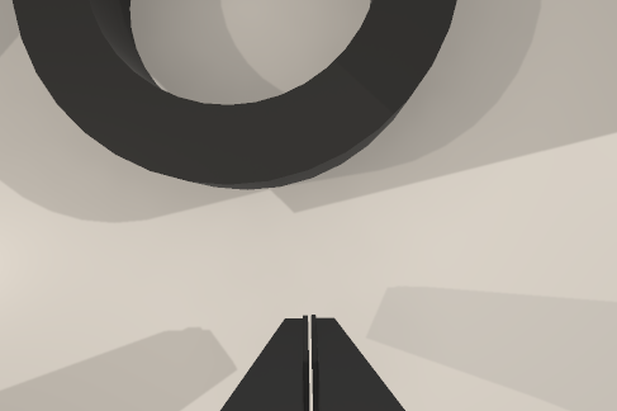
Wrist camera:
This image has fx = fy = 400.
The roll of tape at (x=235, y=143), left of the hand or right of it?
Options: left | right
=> left
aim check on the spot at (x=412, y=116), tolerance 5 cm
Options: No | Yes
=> No
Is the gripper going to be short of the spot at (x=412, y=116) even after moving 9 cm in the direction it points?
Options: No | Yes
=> No
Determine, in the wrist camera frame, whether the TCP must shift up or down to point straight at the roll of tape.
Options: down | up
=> up
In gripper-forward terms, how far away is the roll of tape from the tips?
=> 1.3 cm
